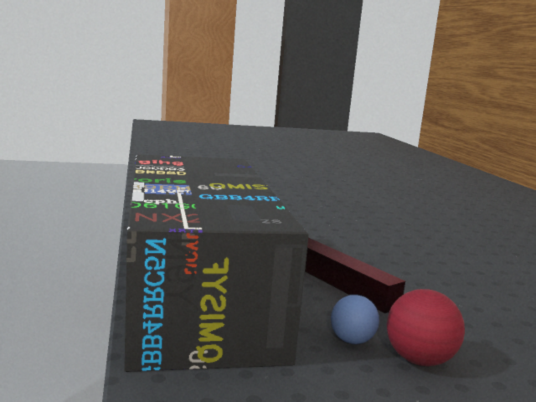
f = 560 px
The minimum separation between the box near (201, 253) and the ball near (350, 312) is 2.6 cm.
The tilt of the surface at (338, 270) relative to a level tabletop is 90°.
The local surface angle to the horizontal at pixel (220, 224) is 0°.
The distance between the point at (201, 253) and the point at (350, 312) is 9.4 cm.
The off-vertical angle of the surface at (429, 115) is 0°.
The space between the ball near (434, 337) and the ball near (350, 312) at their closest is 0.5 cm.
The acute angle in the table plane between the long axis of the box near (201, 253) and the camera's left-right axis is 78°.
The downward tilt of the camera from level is 14°.
